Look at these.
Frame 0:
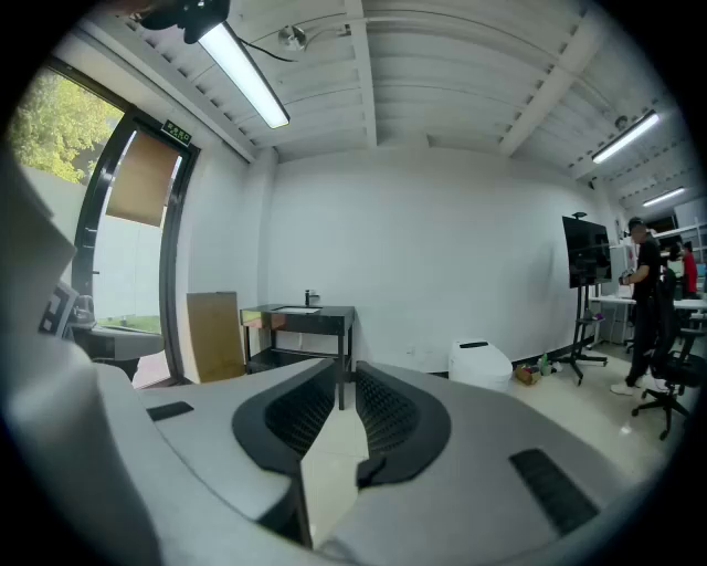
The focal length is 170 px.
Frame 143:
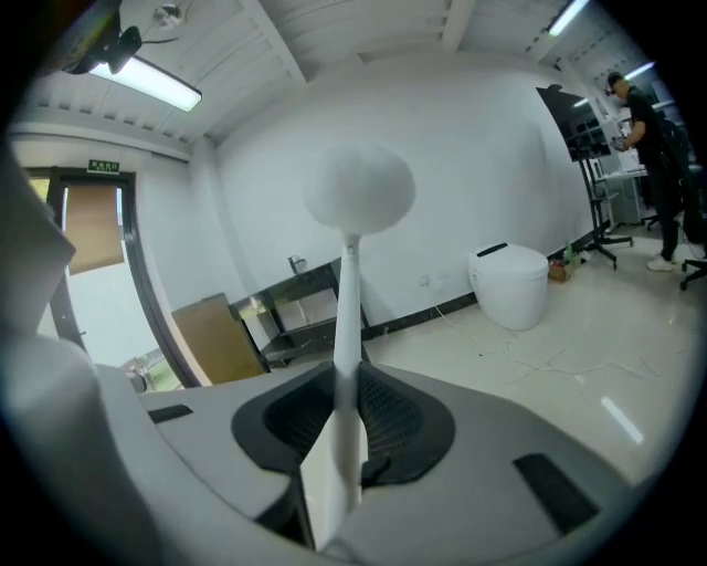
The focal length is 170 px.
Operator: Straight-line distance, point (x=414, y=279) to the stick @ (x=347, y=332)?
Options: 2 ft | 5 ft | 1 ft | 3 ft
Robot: 5 ft
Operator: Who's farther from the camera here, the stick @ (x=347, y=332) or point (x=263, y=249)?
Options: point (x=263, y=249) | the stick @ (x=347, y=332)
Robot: point (x=263, y=249)
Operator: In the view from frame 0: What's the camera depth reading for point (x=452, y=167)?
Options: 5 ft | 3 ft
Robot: 5 ft
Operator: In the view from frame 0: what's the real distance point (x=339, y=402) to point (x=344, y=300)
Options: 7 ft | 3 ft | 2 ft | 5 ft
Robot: 3 ft
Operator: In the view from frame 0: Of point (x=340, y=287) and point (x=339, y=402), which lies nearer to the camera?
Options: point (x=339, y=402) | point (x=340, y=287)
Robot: point (x=339, y=402)
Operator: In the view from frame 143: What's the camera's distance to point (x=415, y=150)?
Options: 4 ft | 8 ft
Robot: 4 ft
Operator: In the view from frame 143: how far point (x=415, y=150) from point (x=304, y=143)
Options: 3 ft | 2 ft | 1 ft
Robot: 3 ft
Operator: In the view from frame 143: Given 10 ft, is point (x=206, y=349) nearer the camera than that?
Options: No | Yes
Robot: Yes
